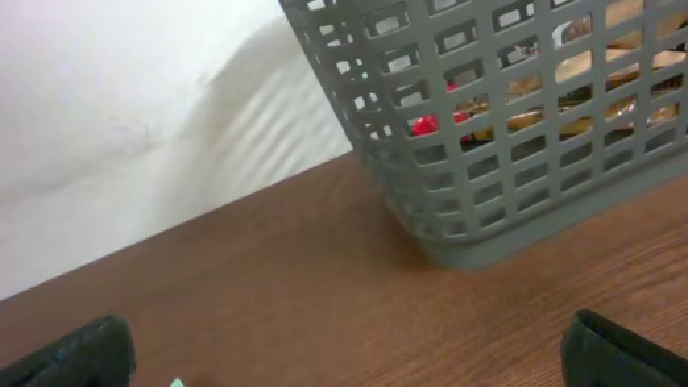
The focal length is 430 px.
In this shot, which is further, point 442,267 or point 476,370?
point 442,267

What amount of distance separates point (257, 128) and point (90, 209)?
0.254m

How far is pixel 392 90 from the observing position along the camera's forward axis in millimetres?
247

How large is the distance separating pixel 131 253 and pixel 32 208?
0.450 ft

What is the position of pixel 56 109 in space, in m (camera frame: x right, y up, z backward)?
(-0.357, 0.104, -0.536)

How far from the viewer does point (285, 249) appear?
1.549 feet

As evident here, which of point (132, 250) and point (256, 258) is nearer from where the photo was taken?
point (256, 258)

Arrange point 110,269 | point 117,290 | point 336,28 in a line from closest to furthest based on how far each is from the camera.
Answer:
point 336,28, point 117,290, point 110,269

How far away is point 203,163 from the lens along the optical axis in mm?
597

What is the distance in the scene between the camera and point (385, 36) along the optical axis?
228mm

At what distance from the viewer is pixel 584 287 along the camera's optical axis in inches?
11.58

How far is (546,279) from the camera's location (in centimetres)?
31.1

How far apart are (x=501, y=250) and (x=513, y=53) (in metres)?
0.161

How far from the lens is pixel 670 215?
0.319 metres

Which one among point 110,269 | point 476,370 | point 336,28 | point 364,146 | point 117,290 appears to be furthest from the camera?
point 110,269

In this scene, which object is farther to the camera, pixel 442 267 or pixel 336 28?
pixel 442 267

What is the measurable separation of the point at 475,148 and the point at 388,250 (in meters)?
0.163

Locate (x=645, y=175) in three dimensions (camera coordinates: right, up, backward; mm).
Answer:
(244, 14, -336)

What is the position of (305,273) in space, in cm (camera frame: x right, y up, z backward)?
(-3.8, -7.8, -42.4)

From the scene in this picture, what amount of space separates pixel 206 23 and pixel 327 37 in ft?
1.135

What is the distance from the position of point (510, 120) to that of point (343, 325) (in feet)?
0.663

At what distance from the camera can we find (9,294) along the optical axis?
620 millimetres

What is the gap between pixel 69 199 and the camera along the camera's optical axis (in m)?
0.581
